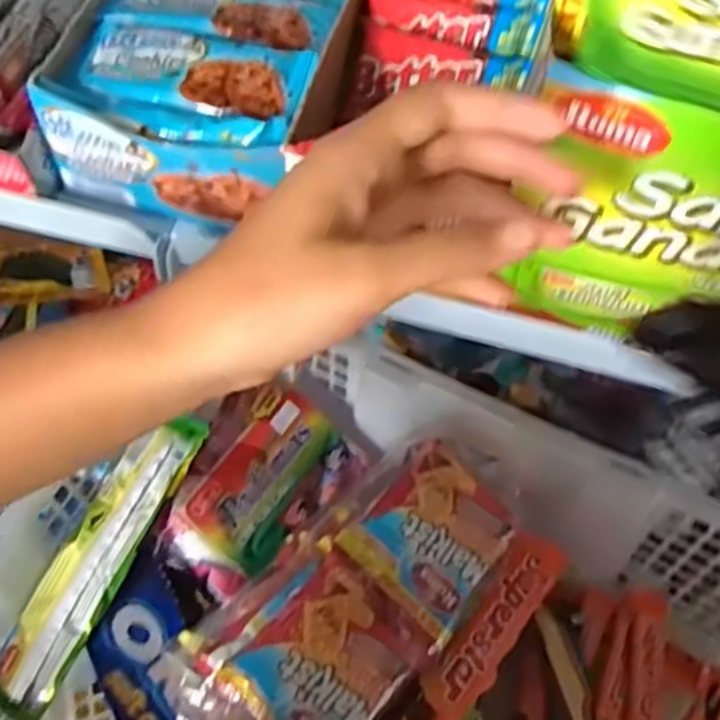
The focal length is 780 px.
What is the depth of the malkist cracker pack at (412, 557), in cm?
47.7
